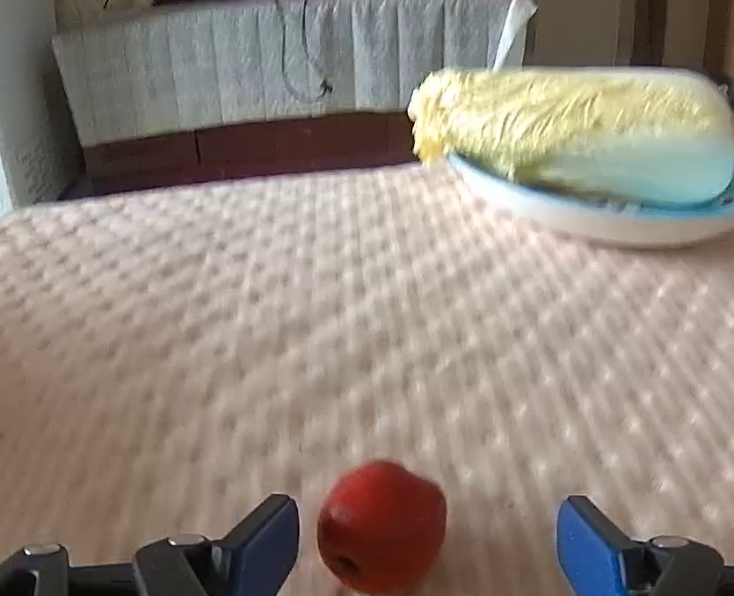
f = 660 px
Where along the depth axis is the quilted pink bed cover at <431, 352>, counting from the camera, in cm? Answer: Its depth is about 26.5 cm.
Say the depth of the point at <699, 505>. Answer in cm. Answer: It's about 18.3 cm away.
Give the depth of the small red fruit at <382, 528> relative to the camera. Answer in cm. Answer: I'd say 15.8 cm.
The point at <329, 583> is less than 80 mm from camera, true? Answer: no
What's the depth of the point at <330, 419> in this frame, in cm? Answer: The camera is 23.1 cm from the point at <330, 419>.
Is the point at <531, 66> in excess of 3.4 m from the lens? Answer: no
